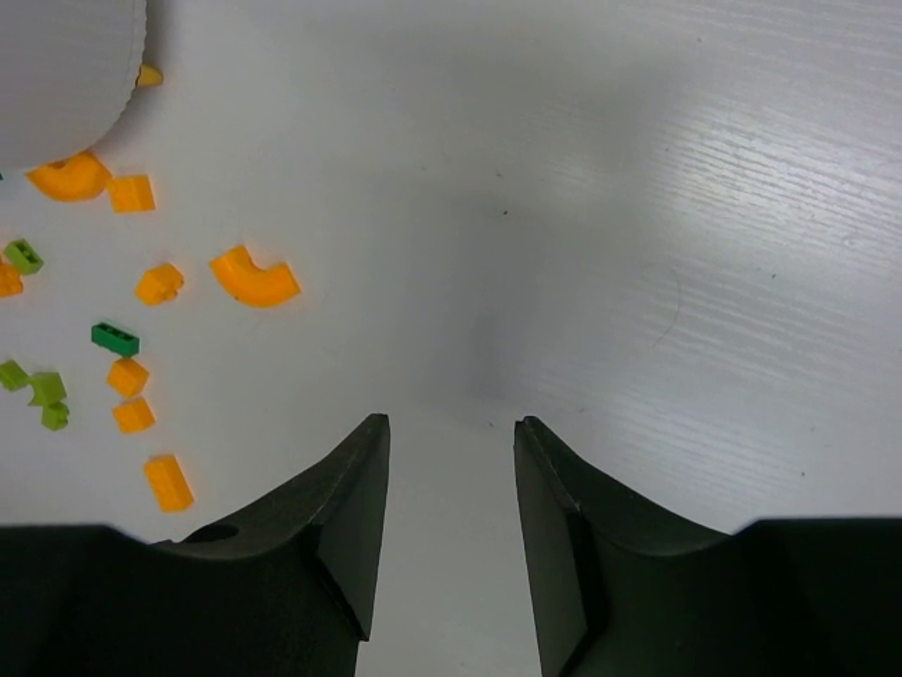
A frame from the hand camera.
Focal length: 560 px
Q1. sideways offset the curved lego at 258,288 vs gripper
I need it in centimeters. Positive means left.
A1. +8.9

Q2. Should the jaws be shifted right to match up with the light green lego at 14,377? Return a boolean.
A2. False

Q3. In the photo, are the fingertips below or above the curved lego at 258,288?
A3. Below

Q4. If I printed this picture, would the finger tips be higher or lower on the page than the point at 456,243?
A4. Lower

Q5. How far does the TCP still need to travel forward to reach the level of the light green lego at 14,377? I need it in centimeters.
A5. 11.8

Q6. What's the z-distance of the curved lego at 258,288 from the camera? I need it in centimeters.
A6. 25.3

